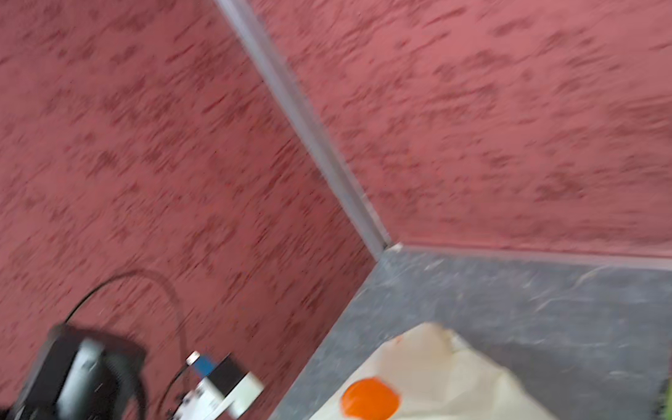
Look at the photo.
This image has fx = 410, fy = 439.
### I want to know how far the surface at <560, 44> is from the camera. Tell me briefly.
49 cm or so.

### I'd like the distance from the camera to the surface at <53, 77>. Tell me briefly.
Estimated at 60 cm.

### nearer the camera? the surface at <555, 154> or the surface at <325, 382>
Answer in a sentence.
It looks like the surface at <555, 154> is nearer.

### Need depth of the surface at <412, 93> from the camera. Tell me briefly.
66 cm.

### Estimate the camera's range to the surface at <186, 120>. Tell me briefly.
72 cm, roughly.

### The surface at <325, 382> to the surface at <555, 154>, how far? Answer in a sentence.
I get 51 cm.

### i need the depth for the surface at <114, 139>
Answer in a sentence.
I'd say 65 cm.

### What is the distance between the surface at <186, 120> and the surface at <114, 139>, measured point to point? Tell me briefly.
About 12 cm.

